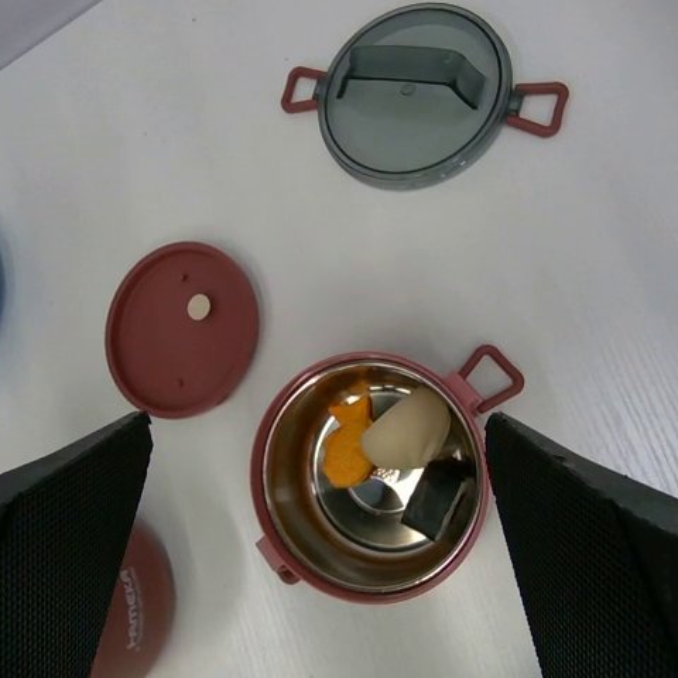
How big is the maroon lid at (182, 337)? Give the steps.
True size ≈ 14.3 cm
Edge pixels: (182, 243), (182, 417)
Size in pixels = 417 − 243 = 174 px
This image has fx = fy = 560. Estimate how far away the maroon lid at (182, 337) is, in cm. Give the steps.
Distance from the camera = focal length × true size ÷ size in pixels = 560 × 14.3 ÷ 174 = 46.0 cm
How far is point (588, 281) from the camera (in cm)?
35.6
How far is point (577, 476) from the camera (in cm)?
9.9
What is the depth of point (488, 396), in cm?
36.6
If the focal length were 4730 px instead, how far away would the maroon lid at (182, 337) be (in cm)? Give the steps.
Distance from the camera = focal length × true size ÷ size in pixels = 4730 × 14.3 ÷ 174 = 388.7 cm
